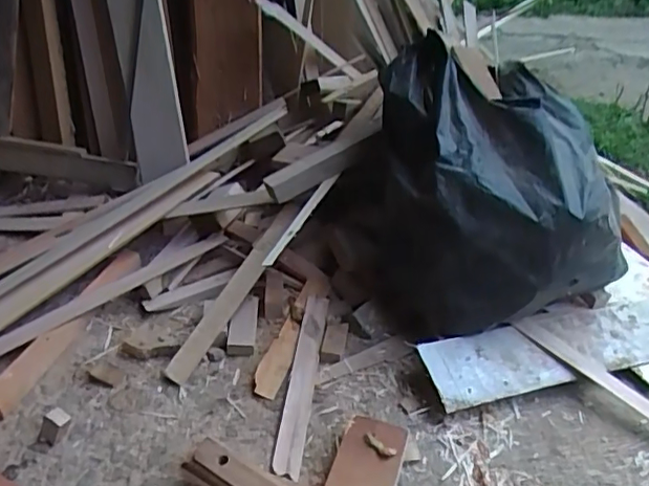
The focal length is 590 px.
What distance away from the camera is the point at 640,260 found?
85.2cm

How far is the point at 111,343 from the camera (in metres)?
0.72

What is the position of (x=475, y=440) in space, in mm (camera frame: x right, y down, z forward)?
(156, 204, 607)

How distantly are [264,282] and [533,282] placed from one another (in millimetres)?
354

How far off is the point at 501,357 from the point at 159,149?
642 millimetres

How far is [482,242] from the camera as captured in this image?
2.034 feet

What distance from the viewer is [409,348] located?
2.286ft

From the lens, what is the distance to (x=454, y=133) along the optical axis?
653mm

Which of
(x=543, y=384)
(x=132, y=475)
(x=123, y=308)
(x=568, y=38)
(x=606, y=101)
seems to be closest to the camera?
(x=132, y=475)

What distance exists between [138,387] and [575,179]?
21.25 inches

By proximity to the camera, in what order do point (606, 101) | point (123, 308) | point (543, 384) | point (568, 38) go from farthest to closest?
point (568, 38) → point (606, 101) → point (123, 308) → point (543, 384)

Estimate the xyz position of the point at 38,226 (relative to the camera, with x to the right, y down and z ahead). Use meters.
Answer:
(-0.435, -0.025, 0.892)

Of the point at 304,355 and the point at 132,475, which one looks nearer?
the point at 132,475

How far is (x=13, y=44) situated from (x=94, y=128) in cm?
17.4

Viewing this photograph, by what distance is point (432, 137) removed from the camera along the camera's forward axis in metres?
0.65

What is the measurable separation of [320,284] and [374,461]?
10.97 inches

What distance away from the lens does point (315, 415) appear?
2.090 feet

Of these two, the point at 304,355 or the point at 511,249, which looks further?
the point at 304,355

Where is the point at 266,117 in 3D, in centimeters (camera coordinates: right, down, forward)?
(-9.4, -20.4, 95.4)

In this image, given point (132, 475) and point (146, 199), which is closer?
point (132, 475)

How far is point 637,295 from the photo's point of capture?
0.79 metres

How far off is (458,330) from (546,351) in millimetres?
102

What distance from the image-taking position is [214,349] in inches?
27.50
